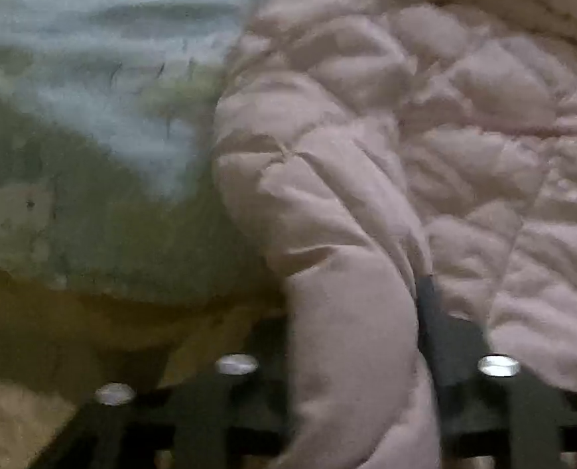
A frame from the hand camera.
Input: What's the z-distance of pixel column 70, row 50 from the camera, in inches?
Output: 9.0 inches
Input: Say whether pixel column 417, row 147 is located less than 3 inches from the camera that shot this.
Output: Nope
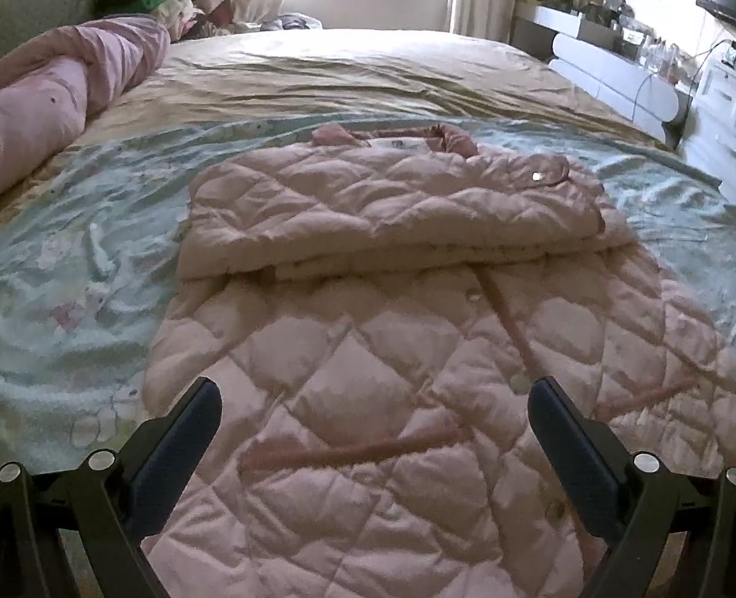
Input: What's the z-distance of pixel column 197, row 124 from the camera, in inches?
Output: 24.6 inches
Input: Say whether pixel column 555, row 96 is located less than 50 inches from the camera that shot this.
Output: Yep
